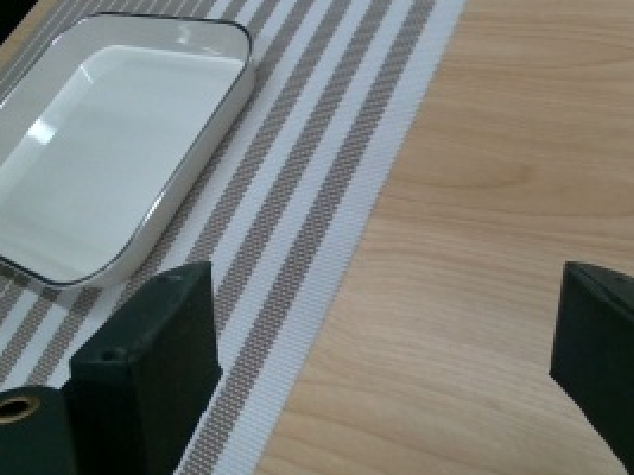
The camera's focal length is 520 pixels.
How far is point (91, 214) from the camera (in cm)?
25.0
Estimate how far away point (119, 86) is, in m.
0.291
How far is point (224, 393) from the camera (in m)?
0.185
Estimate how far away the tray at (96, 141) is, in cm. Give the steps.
True size ~ 15.3 cm
Edge pixels: (13, 264), (171, 18)
Size in the image = sqrt((171 - 13)**2 + (264 - 18)**2) = 292 px
Distance = focal length * true size / size in the image = 520 * 15.3 / 292 = 27.2 cm
